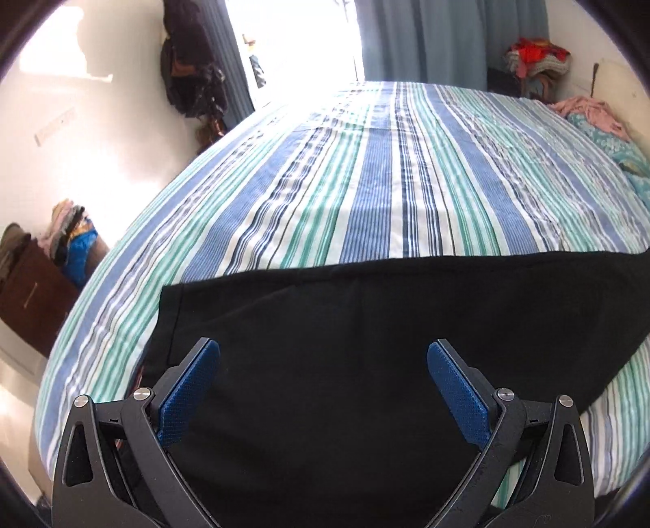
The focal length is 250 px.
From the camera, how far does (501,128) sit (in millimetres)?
520

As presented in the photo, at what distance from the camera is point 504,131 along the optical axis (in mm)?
505

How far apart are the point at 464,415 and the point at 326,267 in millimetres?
192

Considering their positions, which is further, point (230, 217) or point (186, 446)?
point (230, 217)

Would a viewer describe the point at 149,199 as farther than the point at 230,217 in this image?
Yes

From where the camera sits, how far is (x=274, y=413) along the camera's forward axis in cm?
16.7

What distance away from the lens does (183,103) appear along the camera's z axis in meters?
1.551

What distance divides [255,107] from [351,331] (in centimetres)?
252.6

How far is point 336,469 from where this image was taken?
132 mm

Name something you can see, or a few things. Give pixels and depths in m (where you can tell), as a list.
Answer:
- pants (345, 333): 0.201 m
- brown cabinet (33, 293)
- bed (366, 183): 0.366 m

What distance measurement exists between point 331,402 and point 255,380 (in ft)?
0.208

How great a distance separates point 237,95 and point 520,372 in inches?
102.15

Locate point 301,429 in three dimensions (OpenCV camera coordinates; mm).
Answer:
(-15, 117, 156)

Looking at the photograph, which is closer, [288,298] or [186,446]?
[186,446]

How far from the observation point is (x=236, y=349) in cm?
20.2

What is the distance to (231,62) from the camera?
5.249ft

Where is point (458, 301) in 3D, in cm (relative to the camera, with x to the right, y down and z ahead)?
(12.2, 3.0, 20.0)

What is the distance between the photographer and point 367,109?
2.145 feet
